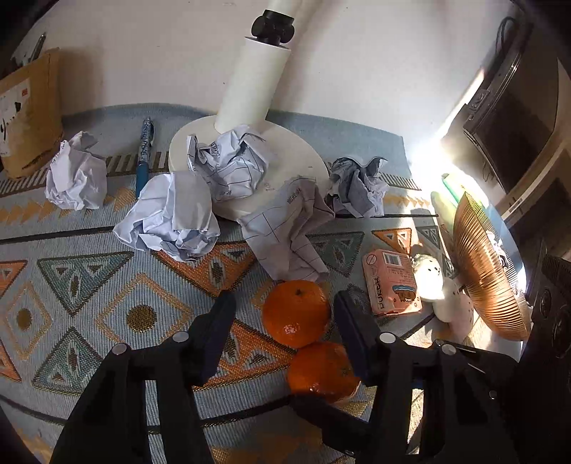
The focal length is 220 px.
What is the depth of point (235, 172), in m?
0.138
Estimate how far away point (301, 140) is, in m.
0.237
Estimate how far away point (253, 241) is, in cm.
12.8
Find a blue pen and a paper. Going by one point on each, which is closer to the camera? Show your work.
Blue pen: pixel (147, 131), depth: about 17.3 cm
Paper: pixel (274, 231), depth: about 12.8 cm
Depths: 12.8 < 17.3
Answer: paper
